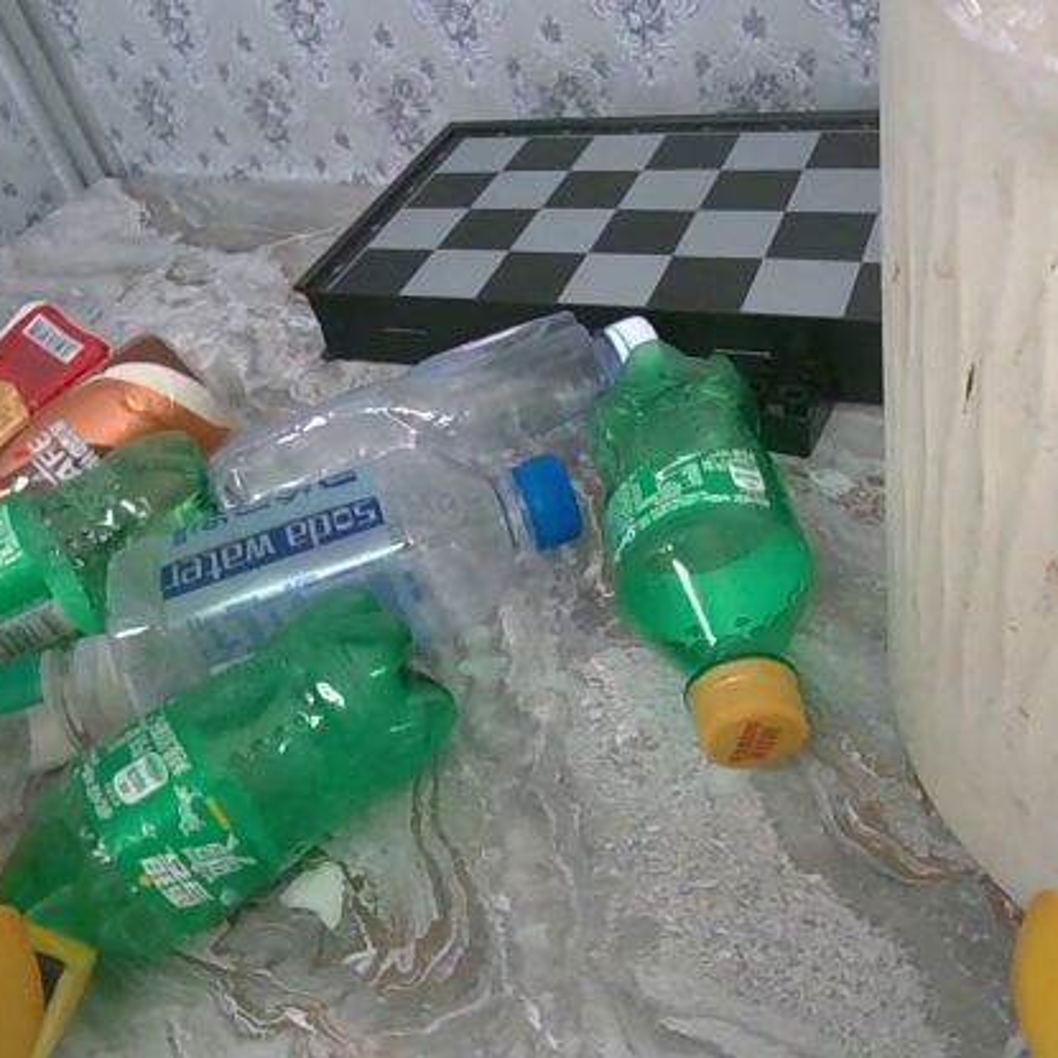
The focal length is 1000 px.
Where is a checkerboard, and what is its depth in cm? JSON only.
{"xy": [730, 228], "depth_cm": 43.8}
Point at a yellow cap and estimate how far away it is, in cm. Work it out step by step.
Location: (748, 704)
Opposite edges: (697, 726), (800, 698)
Size in the image = √((800 - 697)² + (726 - 698)²) = 107 px
True size ≈ 2.9 cm
Distance from the camera = focal length × true size / size in the image = 1000 × 2.9 / 107 = 27.1 cm
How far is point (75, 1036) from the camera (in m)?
0.282
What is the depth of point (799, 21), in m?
0.487
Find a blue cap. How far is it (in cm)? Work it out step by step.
Location: (544, 483)
Opposite edges: (534, 457), (564, 541)
Size in the image = √((564 - 534)² + (541 - 457)²) = 89 px
True size ≈ 3.1 cm
Distance from the camera = focal length × true size / size in the image = 1000 × 3.1 / 89 = 34.8 cm
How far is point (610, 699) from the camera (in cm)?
32.6
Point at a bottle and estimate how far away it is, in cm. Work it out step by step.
Location: (182, 814)
Opposite edges: (161, 706), (274, 879)
Size in the image = √((274 - 161)² + (879 - 706)²) = 207 px
True size ≈ 5.8 cm
Distance from the camera = focal length × true size / size in the image = 1000 × 5.8 / 207 = 28.0 cm
